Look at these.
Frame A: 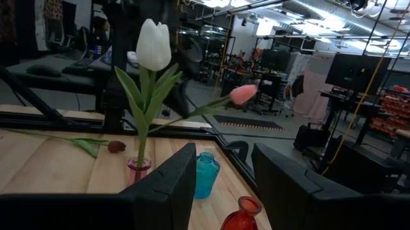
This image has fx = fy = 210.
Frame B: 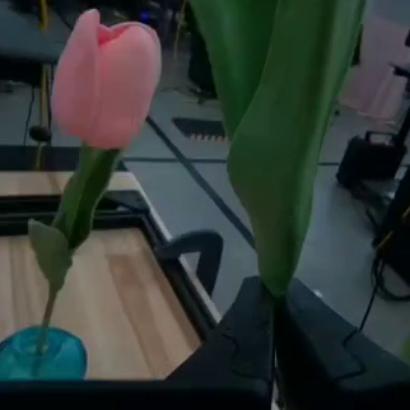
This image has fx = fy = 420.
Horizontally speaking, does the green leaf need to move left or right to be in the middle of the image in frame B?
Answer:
Right.
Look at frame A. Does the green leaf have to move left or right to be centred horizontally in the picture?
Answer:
Right.
